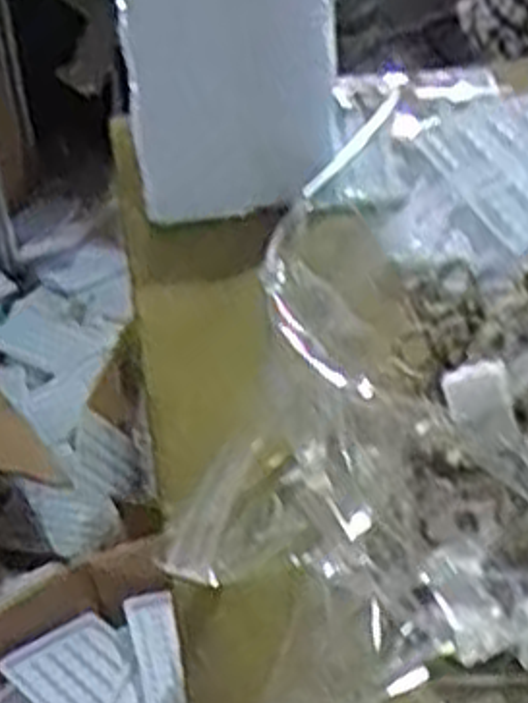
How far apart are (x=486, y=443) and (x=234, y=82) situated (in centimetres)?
26.4

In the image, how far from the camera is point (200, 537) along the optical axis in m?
0.383

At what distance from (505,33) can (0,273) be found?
3.565ft

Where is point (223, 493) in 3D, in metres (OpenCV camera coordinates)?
(-0.013, 0.044, 0.393)

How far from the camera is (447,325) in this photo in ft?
1.479

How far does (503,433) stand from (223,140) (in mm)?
266

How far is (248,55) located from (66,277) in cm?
125.3

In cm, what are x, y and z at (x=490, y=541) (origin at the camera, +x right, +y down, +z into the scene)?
(7.2, 6.1, 40.7)

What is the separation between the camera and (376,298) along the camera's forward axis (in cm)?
47.5

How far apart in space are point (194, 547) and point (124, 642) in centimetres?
62.6

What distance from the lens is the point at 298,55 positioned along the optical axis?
0.598m

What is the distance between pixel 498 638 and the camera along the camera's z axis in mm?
382

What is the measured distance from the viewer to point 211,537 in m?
0.385

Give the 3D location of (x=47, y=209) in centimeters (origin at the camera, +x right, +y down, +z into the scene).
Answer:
(-33.7, -21.9, 202.3)

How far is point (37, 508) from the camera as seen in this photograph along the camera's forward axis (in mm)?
1419

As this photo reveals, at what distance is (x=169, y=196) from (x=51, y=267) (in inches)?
48.17

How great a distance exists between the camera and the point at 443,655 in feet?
1.244

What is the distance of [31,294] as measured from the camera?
1794 millimetres
